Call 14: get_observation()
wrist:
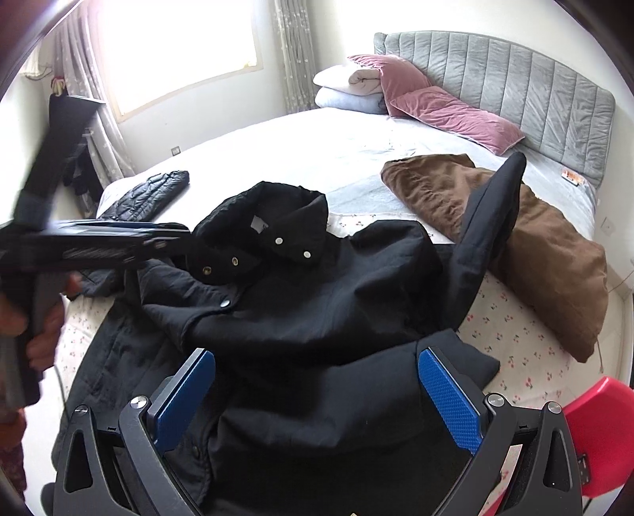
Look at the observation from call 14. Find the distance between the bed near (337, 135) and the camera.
about 0.916 m
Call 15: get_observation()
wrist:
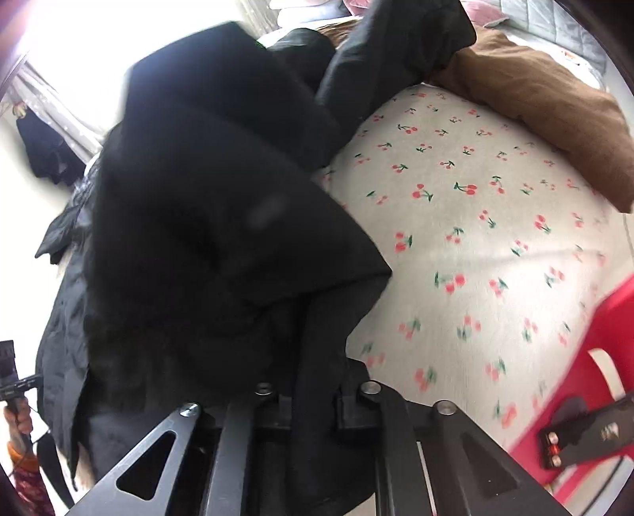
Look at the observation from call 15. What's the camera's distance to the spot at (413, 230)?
about 0.151 m
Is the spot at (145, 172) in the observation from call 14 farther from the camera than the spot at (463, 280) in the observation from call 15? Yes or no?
yes
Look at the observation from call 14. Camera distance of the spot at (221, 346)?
about 0.226 m
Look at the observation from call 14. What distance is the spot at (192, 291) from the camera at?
about 0.308 m
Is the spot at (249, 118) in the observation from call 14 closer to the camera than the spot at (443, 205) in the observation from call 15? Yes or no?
no
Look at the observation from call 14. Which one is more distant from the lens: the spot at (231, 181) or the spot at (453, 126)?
the spot at (453, 126)
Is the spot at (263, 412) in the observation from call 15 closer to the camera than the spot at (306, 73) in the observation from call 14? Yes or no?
yes
